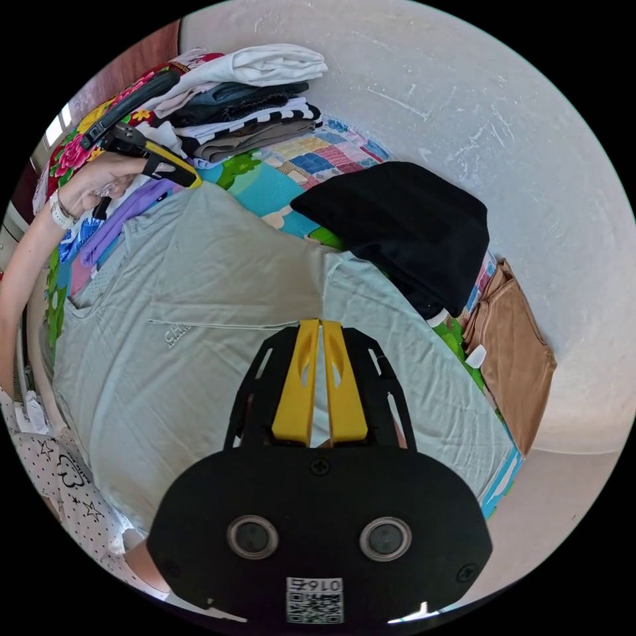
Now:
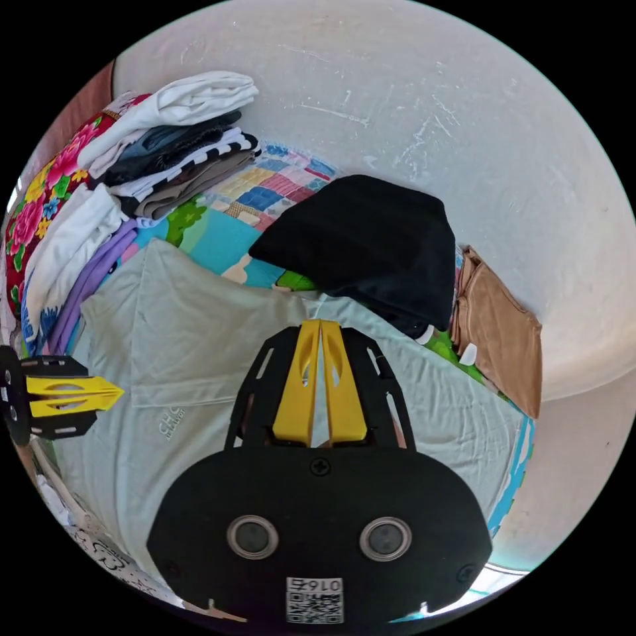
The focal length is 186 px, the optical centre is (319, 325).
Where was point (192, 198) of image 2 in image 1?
[249, 151]
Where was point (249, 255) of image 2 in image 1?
[290, 206]
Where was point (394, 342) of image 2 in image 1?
[405, 317]
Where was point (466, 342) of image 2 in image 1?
[477, 343]
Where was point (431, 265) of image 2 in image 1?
[457, 253]
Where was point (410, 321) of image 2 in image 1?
[425, 297]
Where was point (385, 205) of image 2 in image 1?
[427, 192]
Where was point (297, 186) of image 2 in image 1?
[349, 160]
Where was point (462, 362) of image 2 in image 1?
[468, 362]
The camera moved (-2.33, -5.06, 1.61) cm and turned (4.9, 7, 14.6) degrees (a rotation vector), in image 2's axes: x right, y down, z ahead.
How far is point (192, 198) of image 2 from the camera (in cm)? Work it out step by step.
Match in image 1: (249, 151)
Lens distortion: too large to triangulate
Estimated depth ≈ 34.6 cm
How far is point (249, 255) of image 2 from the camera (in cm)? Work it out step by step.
Match in image 1: (290, 206)
Lens distortion: too large to triangulate
Estimated depth ≈ 32.0 cm
